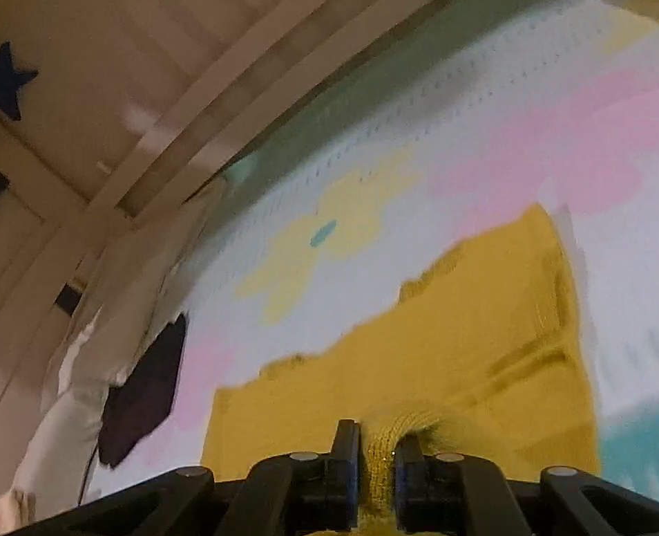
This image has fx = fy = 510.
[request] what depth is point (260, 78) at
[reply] 113.6 centimeters.
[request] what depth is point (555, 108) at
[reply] 46.4 centimeters.
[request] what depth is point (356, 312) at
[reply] 48.8 centimeters.
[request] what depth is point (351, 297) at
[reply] 51.2 centimeters.
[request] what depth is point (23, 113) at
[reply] 121.5 centimeters.
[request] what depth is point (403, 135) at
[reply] 69.1 centimeters.
